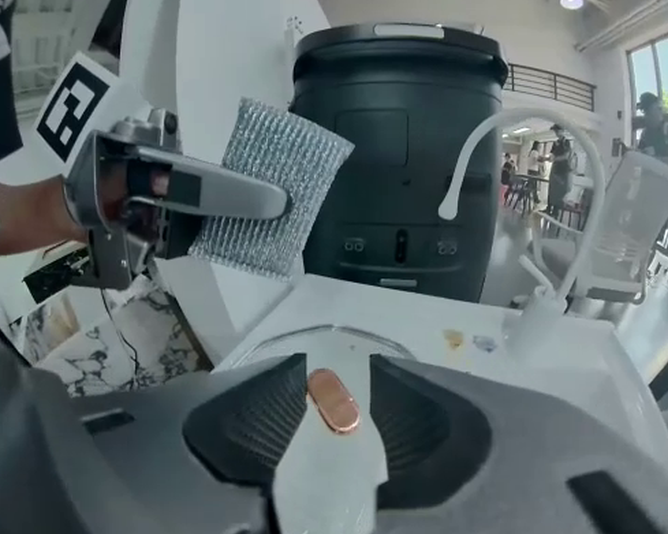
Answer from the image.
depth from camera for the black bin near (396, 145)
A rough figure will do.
Around 38 centimeters.
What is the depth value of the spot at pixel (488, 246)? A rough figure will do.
Around 47 centimeters.
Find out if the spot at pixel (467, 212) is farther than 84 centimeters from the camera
No.
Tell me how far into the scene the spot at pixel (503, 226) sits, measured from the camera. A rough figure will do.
Around 245 centimeters.
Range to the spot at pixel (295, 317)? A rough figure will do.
Around 37 centimeters.
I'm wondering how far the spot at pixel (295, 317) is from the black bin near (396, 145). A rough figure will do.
Around 40 centimeters.
